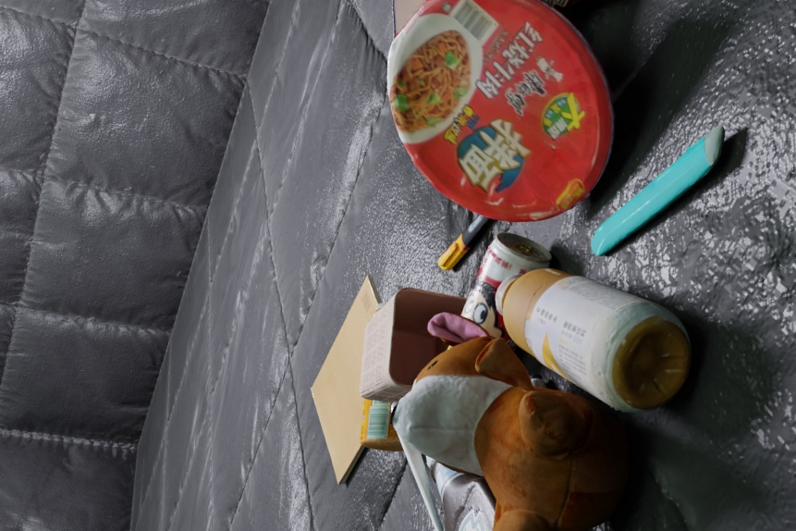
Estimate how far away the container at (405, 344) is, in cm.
79.6
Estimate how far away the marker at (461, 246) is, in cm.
83.2
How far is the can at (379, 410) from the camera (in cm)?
87.4
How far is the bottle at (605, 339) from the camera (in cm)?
57.7
